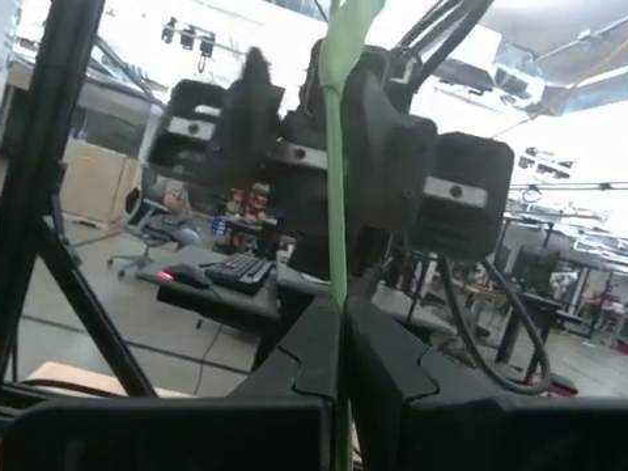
- the green stem at (338, 262) camera range: 11.1cm
- sensor-to-spot at (13, 220) distance: 40.3cm
- the spot at (90, 177) camera depth: 468.4cm
